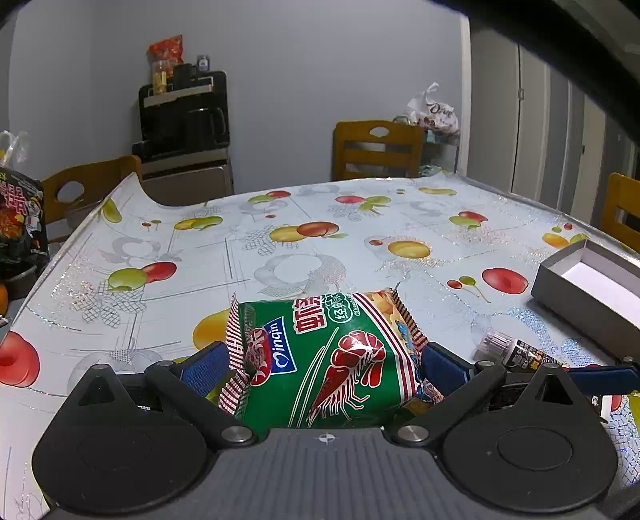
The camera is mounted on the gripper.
depth to the spot at (210, 145) - 3.6 feet
the spot at (521, 158) distance to camera - 6.5 feet
the spot at (345, 87) depth beyond the spot at (121, 401) - 4.0 feet
viewer distance to the spot at (562, 203) - 6.9 feet
the spot at (402, 274) depth value - 1.1 feet
depth at the spot at (424, 139) - 4.3 feet
the spot at (424, 139) to the spot at (562, 203) straight line - 6.3 feet
